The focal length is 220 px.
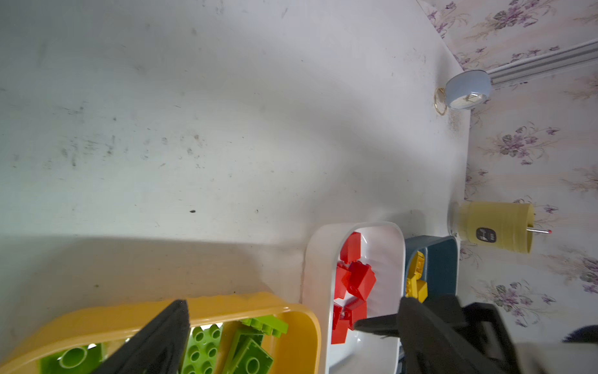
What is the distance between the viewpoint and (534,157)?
665 mm

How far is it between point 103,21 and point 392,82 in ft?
1.401

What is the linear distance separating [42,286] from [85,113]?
0.395 feet

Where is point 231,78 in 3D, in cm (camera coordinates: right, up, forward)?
(-7.2, 10.8, 23.1)

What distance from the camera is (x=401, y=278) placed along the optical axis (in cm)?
34.0

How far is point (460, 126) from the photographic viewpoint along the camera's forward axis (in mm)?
675

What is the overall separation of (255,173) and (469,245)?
0.843 m

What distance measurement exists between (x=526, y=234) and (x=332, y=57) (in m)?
0.588

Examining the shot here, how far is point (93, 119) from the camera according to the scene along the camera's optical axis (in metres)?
0.165

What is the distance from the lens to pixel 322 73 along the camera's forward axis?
311 millimetres

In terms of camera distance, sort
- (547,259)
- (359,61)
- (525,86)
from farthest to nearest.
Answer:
(525,86)
(547,259)
(359,61)

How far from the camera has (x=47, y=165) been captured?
151 mm

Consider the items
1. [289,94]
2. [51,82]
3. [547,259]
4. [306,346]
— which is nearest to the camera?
[51,82]

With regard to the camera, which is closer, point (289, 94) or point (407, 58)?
point (289, 94)

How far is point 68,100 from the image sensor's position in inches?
6.17

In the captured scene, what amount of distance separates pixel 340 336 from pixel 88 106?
38.2 cm

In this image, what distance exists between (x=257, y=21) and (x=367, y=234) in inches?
12.58

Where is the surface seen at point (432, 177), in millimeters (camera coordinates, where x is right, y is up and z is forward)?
(337, 23, 555)

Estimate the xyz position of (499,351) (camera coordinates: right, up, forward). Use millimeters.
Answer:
(148, -113, 163)

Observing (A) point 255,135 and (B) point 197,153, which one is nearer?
(B) point 197,153

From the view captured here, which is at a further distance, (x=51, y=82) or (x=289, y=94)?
(x=289, y=94)

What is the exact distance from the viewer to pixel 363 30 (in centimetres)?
36.6

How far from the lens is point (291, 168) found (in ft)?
0.924
